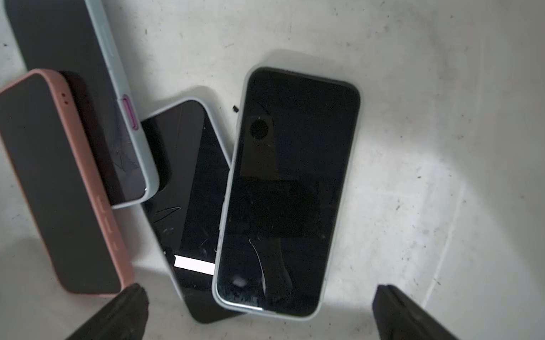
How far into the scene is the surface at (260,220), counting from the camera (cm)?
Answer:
15.7 cm
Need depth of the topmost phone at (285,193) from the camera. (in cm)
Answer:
15.3 cm
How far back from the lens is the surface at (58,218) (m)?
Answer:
0.164 m
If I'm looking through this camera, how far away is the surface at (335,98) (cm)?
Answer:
14.3 cm
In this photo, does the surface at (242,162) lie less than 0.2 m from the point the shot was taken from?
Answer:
yes
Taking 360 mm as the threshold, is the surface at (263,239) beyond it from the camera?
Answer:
no
